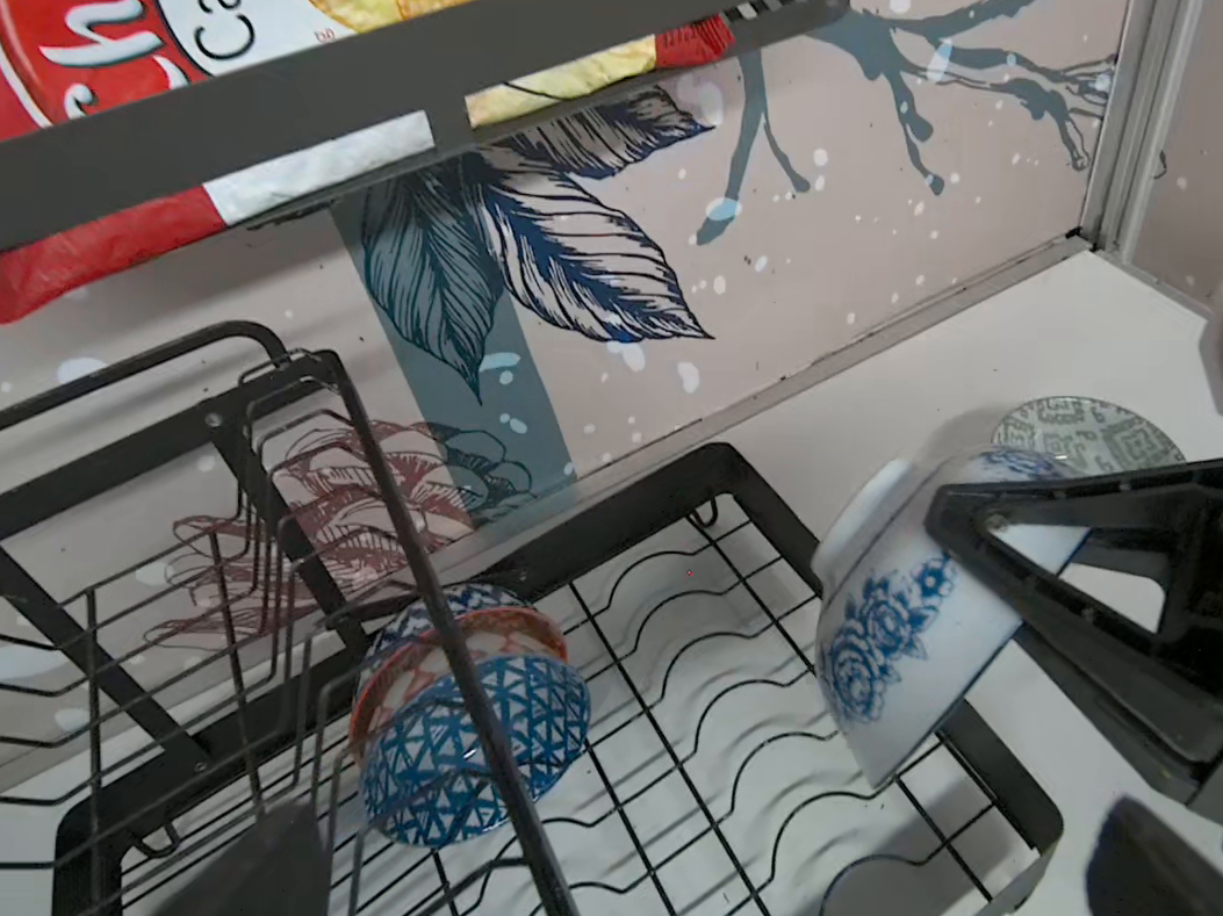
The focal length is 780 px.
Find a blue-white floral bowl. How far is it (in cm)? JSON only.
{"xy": [915, 625], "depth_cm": 21.0}
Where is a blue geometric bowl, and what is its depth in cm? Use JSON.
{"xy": [427, 785], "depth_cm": 37.5}
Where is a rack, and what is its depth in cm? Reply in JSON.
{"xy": [760, 901], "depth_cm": 38.2}
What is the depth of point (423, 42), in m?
0.272
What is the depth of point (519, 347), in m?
0.564
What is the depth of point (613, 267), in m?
0.569
